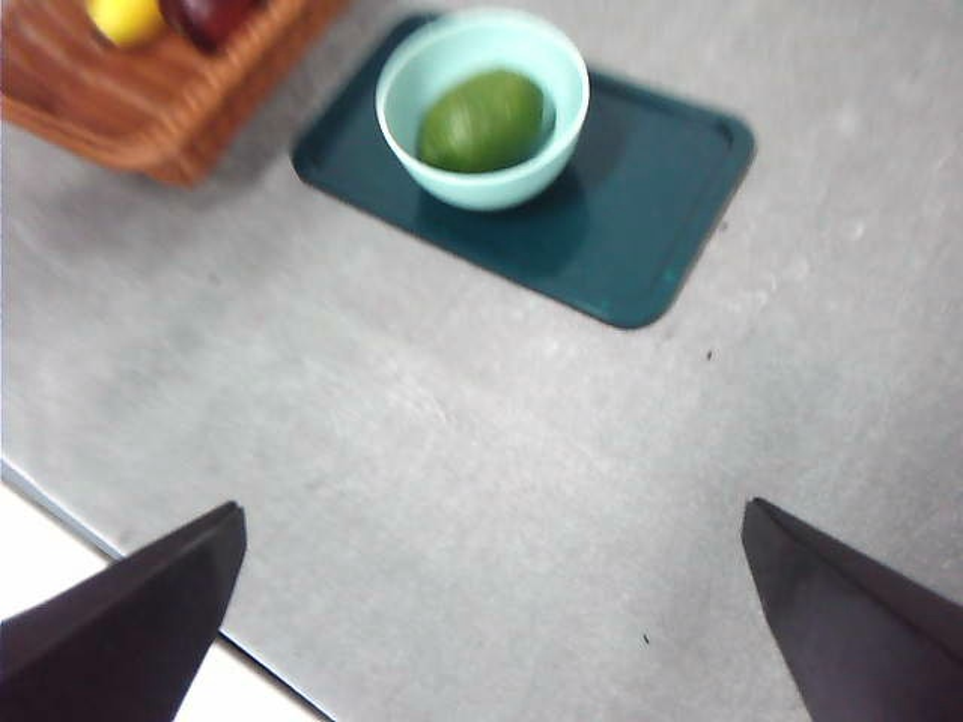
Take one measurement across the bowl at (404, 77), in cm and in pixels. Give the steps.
Actual size ≈ 12.1 cm
Opposite edges: (407, 169), (569, 39)
Size in the image = √((569 - 407)² + (169 - 39)²) = 208 px
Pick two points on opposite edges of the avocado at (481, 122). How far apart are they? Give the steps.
Actual size ≈ 7.7 cm
Opposite edges: (417, 135), (545, 110)
Size in the image = √((545 - 417)² + (135 - 110)²) = 130 px
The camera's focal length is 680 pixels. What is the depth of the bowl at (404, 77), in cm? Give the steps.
Depth = focal length · actual size / size in the image = 680 · 12.1 / 208 = 39.6 cm
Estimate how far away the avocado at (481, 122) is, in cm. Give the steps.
Depth = focal length · actual size / size in the image = 680 · 7.7 / 130 = 40.3 cm
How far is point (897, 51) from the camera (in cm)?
44.5
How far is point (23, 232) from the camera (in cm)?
45.4
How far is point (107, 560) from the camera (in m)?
0.361
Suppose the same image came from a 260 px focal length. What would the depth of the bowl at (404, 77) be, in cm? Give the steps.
Depth = focal length · actual size / size in the image = 260 · 12.1 / 208 = 15.1 cm
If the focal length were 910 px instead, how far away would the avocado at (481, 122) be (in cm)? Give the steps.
Depth = focal length · actual size / size in the image = 910 · 7.7 / 130 = 53.9 cm
